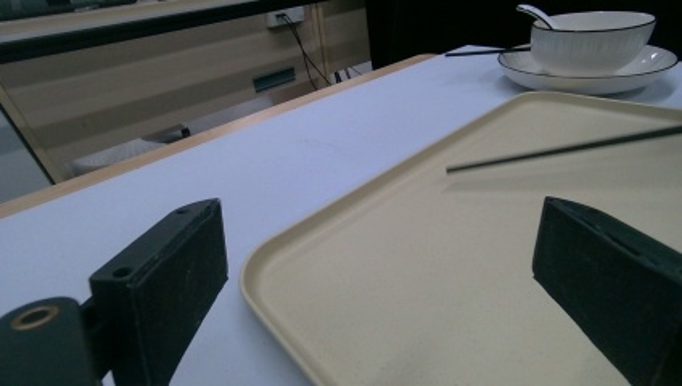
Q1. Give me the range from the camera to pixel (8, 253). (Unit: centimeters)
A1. Pixel (8, 253) sits about 26.9 centimeters away.

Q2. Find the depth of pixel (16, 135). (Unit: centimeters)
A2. Looks like 102.2 centimeters.

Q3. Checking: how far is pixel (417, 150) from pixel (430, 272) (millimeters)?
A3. About 154 millimeters apart.

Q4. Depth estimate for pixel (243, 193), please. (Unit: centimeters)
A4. That's 29.9 centimeters.

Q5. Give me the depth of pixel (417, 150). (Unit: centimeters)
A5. It's about 32.7 centimeters away.

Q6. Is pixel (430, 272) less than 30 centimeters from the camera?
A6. Yes

